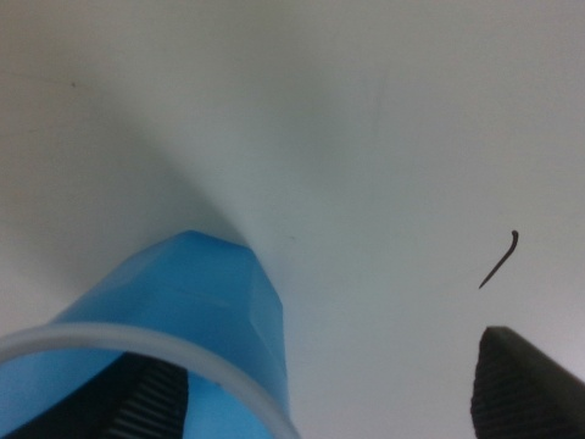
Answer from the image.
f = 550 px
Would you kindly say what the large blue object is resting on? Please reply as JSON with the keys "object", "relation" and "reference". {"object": "blue object", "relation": "on", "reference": "pale flat surface"}
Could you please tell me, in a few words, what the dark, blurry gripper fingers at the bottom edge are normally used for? Gripping and holding objects
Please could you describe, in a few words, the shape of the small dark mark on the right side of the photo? A thin line, curved at one end
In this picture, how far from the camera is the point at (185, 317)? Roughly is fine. 14 centimetres
